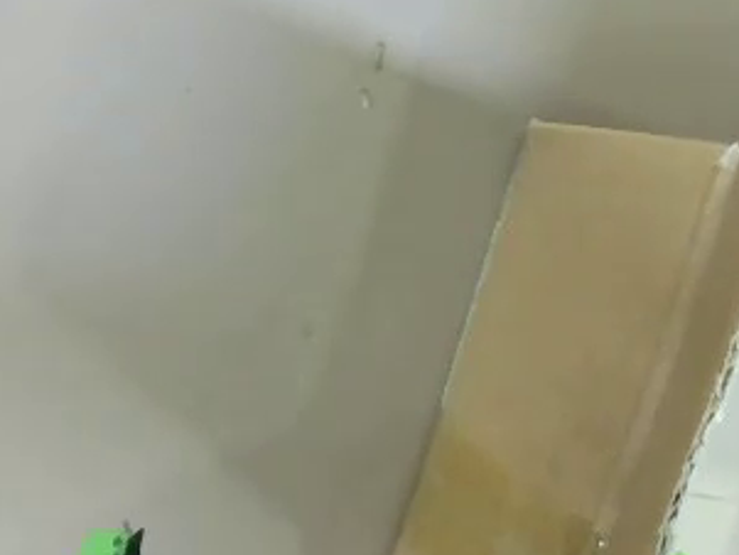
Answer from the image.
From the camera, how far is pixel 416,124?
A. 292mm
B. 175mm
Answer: A
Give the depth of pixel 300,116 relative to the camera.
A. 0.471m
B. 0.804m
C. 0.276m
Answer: C
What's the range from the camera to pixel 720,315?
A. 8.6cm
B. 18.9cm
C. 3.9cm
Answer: B
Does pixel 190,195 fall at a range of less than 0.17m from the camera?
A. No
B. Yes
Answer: A
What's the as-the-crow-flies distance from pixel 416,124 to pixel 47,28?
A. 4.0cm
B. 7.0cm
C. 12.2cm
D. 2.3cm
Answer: C
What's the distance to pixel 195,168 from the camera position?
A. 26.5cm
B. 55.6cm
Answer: A
